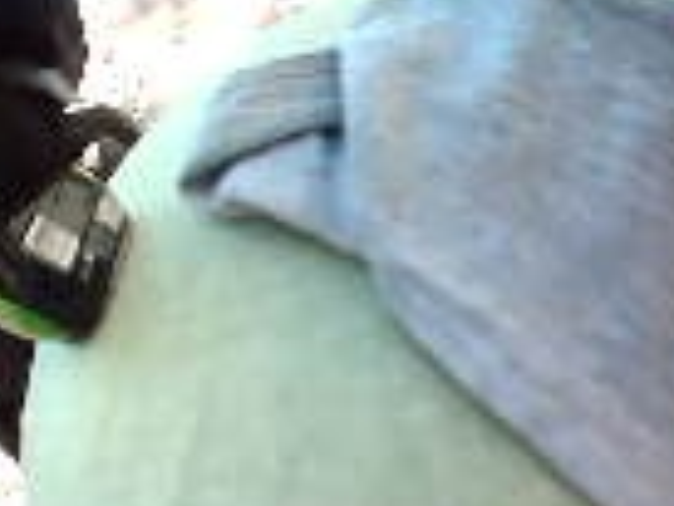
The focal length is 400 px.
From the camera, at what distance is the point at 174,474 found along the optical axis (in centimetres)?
13.1

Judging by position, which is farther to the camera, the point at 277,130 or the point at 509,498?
the point at 277,130

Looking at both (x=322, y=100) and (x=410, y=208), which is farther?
(x=322, y=100)

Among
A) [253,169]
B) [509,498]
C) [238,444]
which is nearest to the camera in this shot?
[509,498]

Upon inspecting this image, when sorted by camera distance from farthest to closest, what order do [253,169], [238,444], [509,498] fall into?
[253,169] > [238,444] > [509,498]

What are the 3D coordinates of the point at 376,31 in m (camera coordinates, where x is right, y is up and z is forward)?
(0.016, 0.099, 0.163)

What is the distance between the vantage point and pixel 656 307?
9.3 centimetres

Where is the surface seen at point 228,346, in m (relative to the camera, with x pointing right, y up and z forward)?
(-0.045, -0.037, 0.160)

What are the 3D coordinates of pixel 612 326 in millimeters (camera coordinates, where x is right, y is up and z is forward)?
(80, -16, 99)

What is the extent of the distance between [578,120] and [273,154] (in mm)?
135

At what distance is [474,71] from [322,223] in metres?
0.082

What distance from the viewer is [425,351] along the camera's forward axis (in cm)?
12.7

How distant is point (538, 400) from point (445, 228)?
61 mm

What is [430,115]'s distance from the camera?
0.139m

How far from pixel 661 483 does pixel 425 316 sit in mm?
92

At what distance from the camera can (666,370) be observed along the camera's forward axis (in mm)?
88

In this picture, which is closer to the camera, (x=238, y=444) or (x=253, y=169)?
(x=238, y=444)

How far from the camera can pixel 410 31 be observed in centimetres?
15.1

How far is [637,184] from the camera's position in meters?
0.097

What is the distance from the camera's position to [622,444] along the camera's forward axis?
8.7cm

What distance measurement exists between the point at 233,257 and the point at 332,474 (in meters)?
0.116

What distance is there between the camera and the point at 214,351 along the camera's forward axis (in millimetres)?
162

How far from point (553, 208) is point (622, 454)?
7.5cm
